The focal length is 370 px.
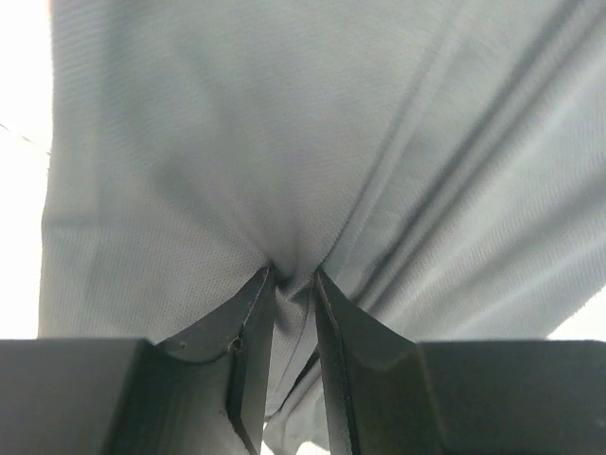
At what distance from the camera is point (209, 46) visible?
113mm

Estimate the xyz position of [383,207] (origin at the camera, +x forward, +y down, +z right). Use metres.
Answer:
(0.141, -0.009, 0.034)

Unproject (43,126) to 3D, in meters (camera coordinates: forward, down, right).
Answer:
(0.119, -0.034, -0.082)

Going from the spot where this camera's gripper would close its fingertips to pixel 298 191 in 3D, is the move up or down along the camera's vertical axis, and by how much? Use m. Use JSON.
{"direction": "up", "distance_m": 0.032}

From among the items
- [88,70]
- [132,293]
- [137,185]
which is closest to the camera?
[88,70]

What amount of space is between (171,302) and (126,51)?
0.318 feet

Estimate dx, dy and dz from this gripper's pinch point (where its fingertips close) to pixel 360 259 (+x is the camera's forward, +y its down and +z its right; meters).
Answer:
(0.001, -0.007, 0.028)

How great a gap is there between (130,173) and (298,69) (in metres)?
0.069

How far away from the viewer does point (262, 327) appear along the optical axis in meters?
0.095

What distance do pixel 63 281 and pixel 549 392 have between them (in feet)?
0.545

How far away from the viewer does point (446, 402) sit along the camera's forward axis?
3.0 centimetres

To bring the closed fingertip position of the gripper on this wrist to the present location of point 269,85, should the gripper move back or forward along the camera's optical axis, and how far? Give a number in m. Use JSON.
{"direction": "back", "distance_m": 0.030}

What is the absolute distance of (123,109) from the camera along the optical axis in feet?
0.398

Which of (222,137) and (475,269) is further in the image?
(475,269)

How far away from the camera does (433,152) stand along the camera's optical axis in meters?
0.133

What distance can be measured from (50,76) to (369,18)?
9.8cm

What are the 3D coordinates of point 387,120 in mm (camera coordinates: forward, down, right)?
(126, -38, 31)

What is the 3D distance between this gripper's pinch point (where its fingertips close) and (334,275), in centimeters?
1.8

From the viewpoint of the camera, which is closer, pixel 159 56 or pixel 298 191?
pixel 159 56

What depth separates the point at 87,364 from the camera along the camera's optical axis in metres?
0.032

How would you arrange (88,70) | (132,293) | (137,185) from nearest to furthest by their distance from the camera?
1. (88,70)
2. (137,185)
3. (132,293)

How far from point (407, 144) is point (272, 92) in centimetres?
5.1

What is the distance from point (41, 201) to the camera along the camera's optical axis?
13.4 cm

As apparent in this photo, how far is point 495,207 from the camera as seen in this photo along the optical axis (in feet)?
0.469

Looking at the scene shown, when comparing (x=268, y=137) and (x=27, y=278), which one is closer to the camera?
(x=268, y=137)

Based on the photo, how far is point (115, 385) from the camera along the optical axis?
0.031m

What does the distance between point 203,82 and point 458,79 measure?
0.084 meters
